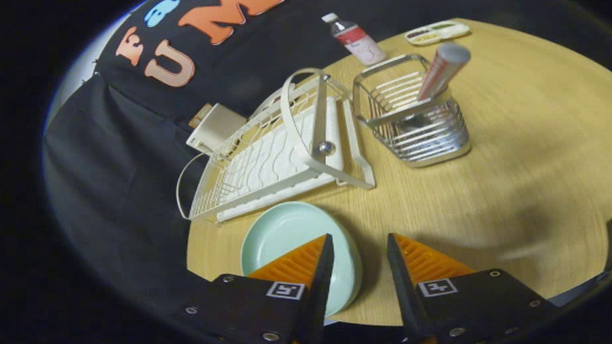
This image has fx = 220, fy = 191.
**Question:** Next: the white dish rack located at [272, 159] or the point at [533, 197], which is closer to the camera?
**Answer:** The point at [533, 197].

